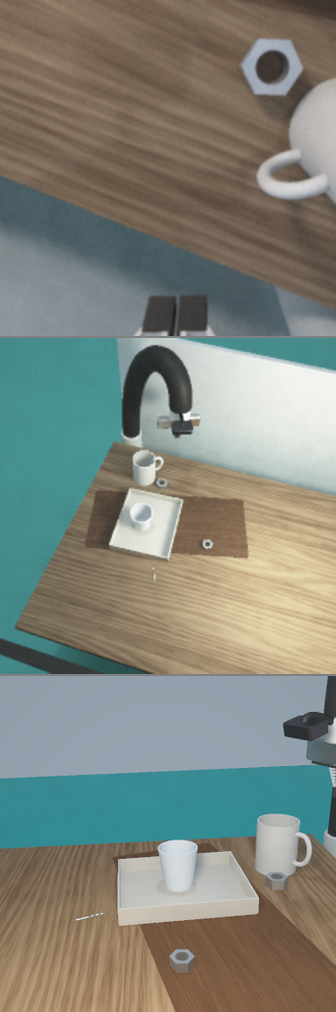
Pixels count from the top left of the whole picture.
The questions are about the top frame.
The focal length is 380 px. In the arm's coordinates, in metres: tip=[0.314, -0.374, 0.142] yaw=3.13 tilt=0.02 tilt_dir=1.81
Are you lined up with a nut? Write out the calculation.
Nut: at (288, 66)
Where the gripper would land: (189, 160)
Gap right in the picture ≈ 0.074 m
Gap up in the picture ≈ 0.074 m
Picture right, in the arm's axes = (cos(yaw), sin(yaw)) = (cos(3.13), sin(3.13)) = (-1.000, 0.012)
Picture up, in the arm's axes = (-sin(yaw), cos(yaw)) = (-0.012, -1.000)
Move = gap right * picture right + gap up * picture up = 0.074 * (-1.000, 0.012) + 0.074 * (-0.012, -1.000) = (-0.075, -0.073) m
Target = tip + move = (0.314, -0.374) + (-0.075, -0.073) = (0.239, -0.447) m
Length of the move = sqrt((-0.075)^2 + (-0.073)^2) = 0.105 m
Lined up (within 0.02 m)? 0.105 >= 0.02, so no
